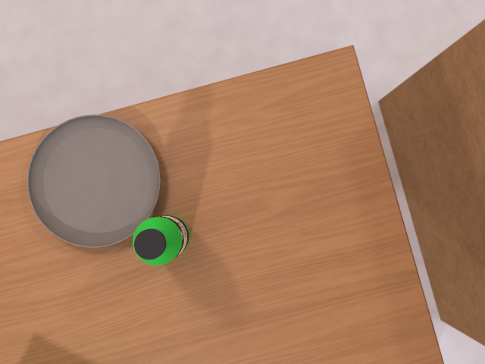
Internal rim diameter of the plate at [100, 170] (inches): 6
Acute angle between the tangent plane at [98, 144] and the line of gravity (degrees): 90
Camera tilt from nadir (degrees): 2
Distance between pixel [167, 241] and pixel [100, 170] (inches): 7
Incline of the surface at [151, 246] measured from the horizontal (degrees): 0
